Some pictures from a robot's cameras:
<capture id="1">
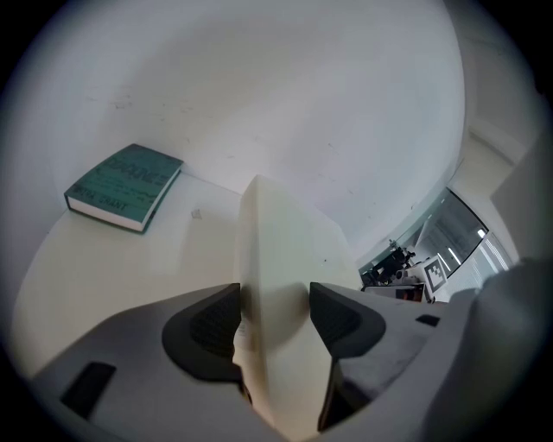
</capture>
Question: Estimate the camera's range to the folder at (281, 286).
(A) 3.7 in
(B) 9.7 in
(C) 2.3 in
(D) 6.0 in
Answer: (A) 3.7 in

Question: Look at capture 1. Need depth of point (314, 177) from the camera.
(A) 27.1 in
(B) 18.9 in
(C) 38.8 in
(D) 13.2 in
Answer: (B) 18.9 in

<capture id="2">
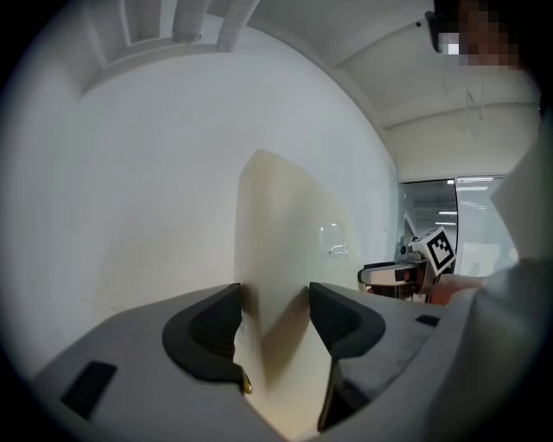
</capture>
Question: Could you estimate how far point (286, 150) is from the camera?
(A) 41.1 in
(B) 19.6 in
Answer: (B) 19.6 in

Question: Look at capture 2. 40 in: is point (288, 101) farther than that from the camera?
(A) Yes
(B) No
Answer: (B) No

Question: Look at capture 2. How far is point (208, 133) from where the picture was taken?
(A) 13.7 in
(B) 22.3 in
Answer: (A) 13.7 in

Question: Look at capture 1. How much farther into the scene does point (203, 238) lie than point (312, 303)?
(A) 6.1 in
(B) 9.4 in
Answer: (A) 6.1 in

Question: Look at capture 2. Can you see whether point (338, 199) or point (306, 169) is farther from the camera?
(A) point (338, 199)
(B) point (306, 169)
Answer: (A) point (338, 199)

